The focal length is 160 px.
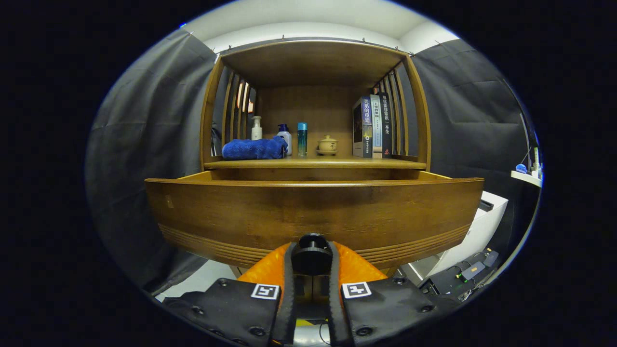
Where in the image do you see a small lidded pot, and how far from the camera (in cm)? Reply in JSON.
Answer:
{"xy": [328, 144], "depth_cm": 58.3}

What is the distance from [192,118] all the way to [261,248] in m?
1.131

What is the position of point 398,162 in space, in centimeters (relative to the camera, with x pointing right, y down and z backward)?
(21.0, -3.6, -33.9)

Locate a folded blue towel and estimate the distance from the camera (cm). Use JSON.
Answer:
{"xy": [254, 148], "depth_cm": 40.2}

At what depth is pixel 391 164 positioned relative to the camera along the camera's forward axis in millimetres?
322

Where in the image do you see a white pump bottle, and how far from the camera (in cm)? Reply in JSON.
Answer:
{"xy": [257, 128], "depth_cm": 60.3}

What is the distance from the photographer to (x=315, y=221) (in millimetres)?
146

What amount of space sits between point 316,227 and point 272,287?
90 millimetres

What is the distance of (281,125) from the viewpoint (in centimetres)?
61.5

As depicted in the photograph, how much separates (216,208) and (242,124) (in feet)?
1.749

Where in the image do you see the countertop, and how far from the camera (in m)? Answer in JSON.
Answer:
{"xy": [315, 164], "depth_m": 0.332}

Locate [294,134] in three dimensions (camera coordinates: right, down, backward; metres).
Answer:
(-0.084, -0.210, -0.675)

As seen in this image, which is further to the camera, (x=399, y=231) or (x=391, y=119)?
(x=391, y=119)

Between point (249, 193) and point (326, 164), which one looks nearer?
point (249, 193)

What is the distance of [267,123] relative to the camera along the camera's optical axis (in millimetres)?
676

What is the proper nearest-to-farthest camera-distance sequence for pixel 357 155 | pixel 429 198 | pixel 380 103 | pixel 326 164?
pixel 429 198 → pixel 326 164 → pixel 380 103 → pixel 357 155

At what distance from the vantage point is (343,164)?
32.4 centimetres

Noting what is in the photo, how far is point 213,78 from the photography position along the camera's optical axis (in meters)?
0.287

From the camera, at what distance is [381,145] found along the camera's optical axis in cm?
48.3

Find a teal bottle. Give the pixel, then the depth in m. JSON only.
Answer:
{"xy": [302, 139], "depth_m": 0.616}

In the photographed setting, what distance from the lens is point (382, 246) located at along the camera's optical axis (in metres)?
0.150

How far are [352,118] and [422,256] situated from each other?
0.652m

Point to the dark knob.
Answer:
(312, 250)
